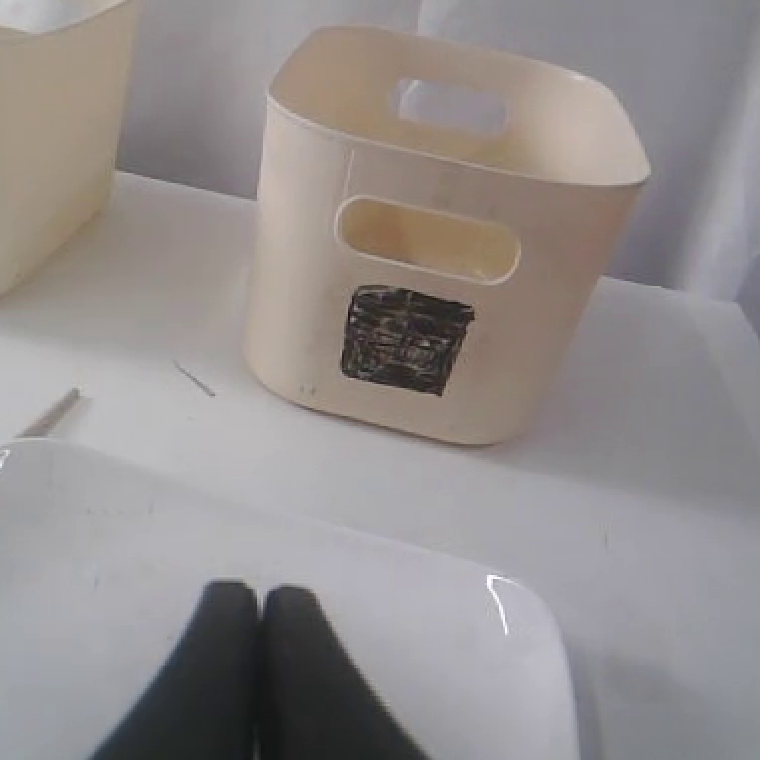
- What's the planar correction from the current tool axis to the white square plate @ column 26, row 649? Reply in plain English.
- To line the gripper up with the white square plate @ column 26, row 649 in its own frame, it should move 3.0 inches to the left and 5.0 inches down.
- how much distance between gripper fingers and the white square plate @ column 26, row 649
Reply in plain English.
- The distance separating the white square plate @ column 26, row 649 from the fingertips is 9.1 inches.
